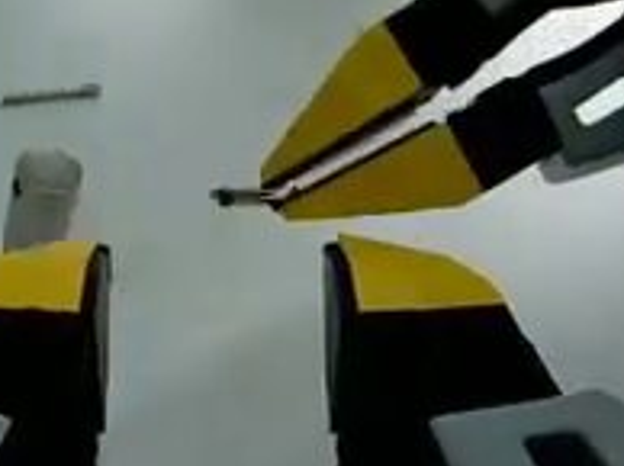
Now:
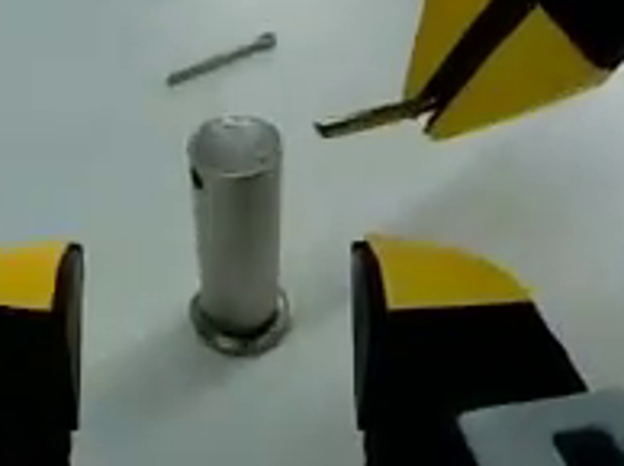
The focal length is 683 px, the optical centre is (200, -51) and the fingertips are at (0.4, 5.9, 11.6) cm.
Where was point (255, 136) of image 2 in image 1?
[65, 167]
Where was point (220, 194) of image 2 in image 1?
[33, 204]
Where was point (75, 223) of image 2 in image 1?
out of view
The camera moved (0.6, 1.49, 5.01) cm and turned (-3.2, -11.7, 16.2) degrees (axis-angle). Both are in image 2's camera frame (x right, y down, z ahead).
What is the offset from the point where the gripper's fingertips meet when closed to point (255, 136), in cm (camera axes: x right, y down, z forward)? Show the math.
Same point in image 1: (65, 167)
Lens distortion: too large to triangulate
Depth by eye ≈ 13.7 cm
Right of the camera = (x - centre x) × depth / focal length = (255 - 200) × 13.7 / 683 = 1.1 cm
Down from the camera = (y - centre y) × depth / focal length = (136 - (-51)) × 13.7 / 683 = 3.8 cm
From the fingertips = (right, down, depth) - fingertips = (1.1, 3.8, 13.7) - (0.4, 5.9, 11.6) = (0.7, -2.1, 2.1) cm
Is that point where the fingertips would close? no
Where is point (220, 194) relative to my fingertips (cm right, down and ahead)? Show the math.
Same point in image 1: (33, 204)
Lens distortion: too large to triangulate
Depth by eye ≈ 13.1 cm
Right of the camera ≈ 0.4 cm
Down from the camera ≈ 4.9 cm
From the fingertips = (right, down, depth) - fingertips = (0.4, 4.9, 13.1) - (0.4, 5.9, 11.6) = (0.0, -1.0, 1.5) cm
Is that point where the fingertips would close? no
